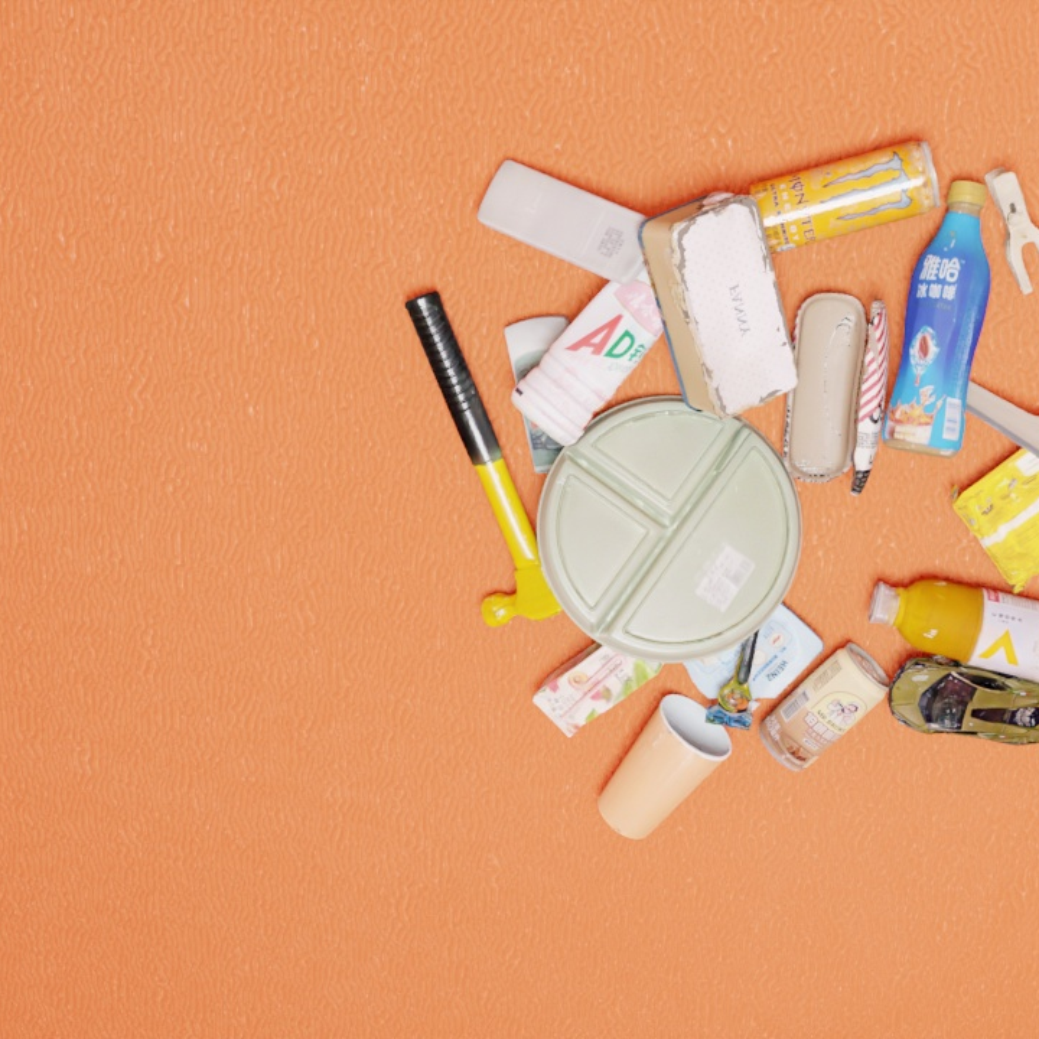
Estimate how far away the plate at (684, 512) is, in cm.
112.1
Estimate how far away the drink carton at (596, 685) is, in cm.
118.4
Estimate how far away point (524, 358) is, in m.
1.14
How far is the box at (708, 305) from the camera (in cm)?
106.5
